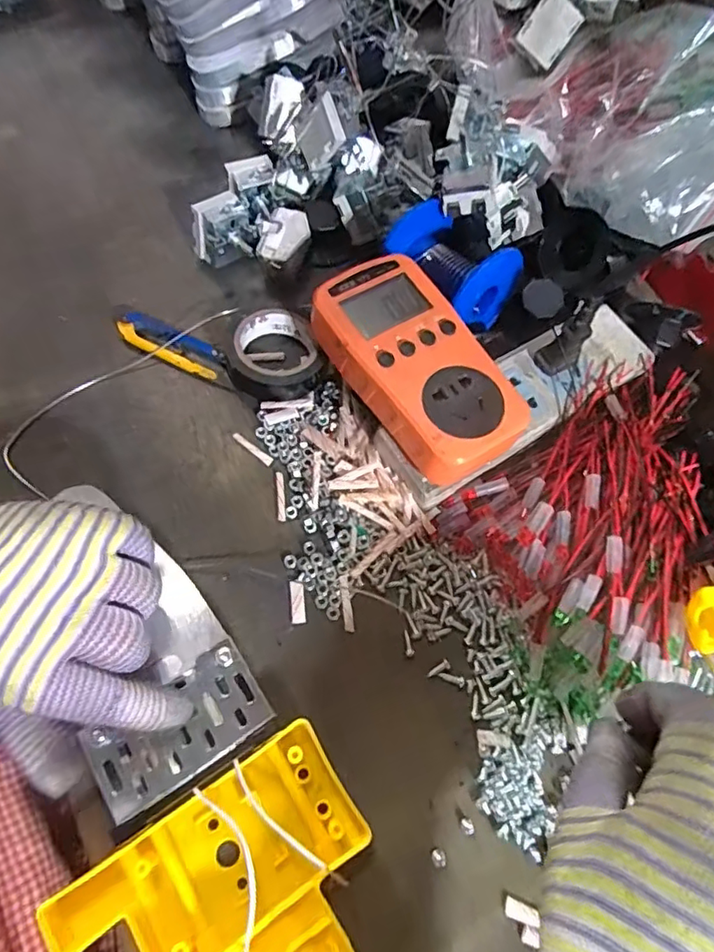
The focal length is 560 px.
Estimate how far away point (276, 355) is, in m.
0.336
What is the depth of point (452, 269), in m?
0.319
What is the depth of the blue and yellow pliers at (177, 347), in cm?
34.5
